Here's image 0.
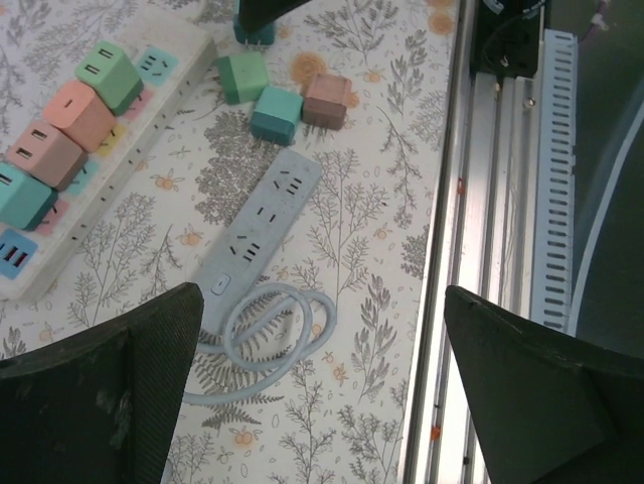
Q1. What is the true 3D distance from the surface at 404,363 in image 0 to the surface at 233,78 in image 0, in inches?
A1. Around 12.2 inches.

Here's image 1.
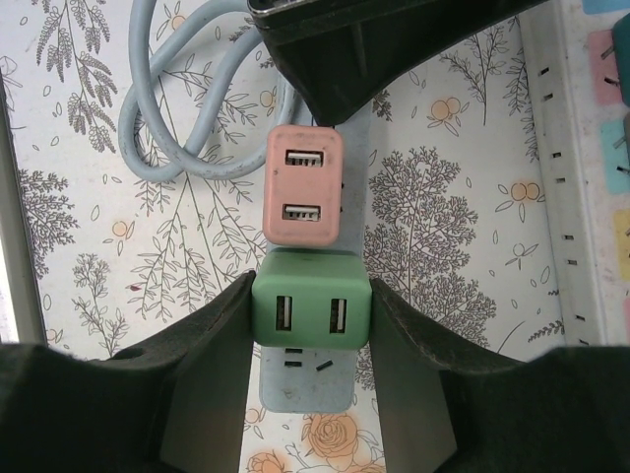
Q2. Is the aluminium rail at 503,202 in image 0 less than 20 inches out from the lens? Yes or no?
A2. yes

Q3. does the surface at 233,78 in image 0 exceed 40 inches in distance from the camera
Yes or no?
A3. no

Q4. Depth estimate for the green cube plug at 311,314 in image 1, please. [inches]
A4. I'd estimate 4.8 inches.

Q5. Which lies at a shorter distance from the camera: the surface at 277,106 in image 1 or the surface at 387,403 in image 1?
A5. the surface at 387,403 in image 1

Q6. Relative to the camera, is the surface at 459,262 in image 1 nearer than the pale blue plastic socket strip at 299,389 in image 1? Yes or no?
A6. no

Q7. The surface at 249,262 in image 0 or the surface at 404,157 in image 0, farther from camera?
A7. The surface at 404,157 in image 0 is the farther one.

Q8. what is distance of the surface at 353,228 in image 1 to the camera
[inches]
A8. The camera is 6.9 inches from the surface at 353,228 in image 1.

